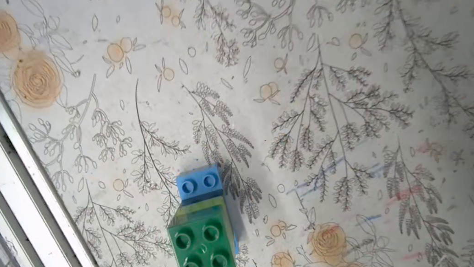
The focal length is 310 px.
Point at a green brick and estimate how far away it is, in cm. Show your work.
Location: (200, 231)
Endpoints: (172, 247), (232, 230)
Apparent size = √((232 − 172)² + (247 − 230)²) = 62 px
Real size ≈ 3.4 cm
Depth = focal length × real size ÷ apparent size = 310 × 3.4 ÷ 62 = 17.0 cm
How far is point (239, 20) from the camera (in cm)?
22.2
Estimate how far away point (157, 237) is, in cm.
25.5
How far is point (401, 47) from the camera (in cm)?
21.8
